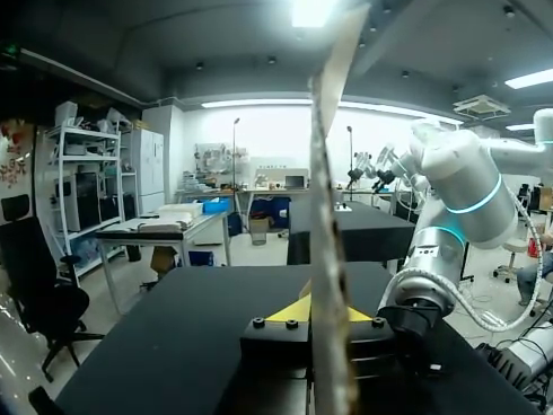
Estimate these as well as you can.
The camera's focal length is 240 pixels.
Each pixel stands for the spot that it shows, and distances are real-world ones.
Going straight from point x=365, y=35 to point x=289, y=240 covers 3.3 meters.
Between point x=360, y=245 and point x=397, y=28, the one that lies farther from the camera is point x=397, y=28.
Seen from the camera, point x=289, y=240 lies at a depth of 1.2 meters.
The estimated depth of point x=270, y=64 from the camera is 4.0 meters.
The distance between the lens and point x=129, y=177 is 3.1 meters.
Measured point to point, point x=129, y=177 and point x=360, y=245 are 3.4 meters apart.
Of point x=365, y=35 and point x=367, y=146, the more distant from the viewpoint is point x=367, y=146.
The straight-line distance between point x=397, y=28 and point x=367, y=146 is 2.5 meters.
